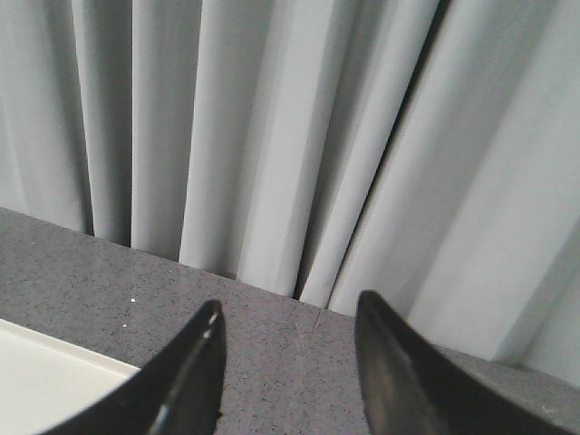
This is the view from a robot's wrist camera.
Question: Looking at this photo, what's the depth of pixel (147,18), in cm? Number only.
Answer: 54.0

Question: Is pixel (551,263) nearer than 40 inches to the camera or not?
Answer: yes

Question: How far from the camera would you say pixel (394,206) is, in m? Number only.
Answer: 0.561

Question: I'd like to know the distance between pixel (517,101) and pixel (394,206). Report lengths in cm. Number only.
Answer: 17.9

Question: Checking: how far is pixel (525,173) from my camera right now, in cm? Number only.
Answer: 52.6

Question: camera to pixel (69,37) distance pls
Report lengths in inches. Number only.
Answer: 23.6

